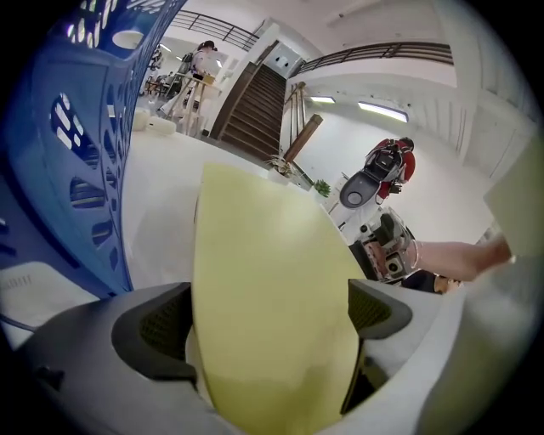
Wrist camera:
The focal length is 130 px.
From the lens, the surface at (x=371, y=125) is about 2.13 m away.
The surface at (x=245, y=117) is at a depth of 2.21 m.
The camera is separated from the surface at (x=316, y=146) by 3.54 m.
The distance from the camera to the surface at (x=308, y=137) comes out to 2.08 m.
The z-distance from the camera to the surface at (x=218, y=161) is 0.28 m.
